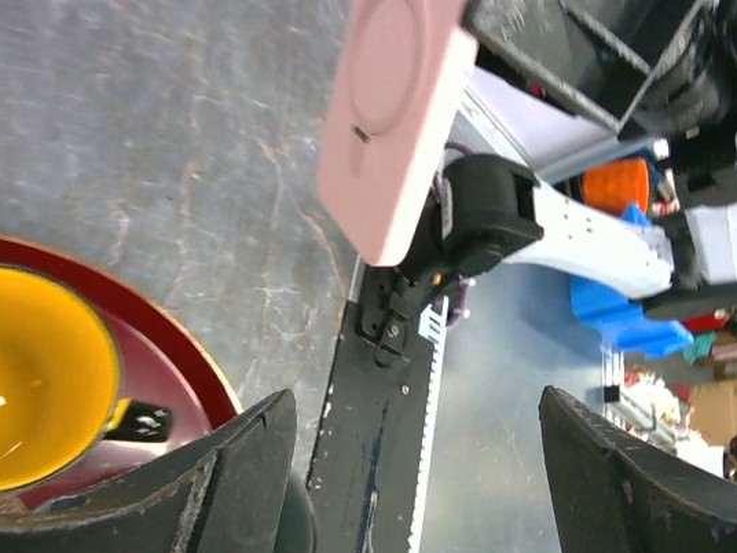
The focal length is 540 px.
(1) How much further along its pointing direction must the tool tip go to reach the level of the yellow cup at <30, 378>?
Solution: 7.3 cm
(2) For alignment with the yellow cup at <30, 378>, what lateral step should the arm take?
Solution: 19.6 cm left
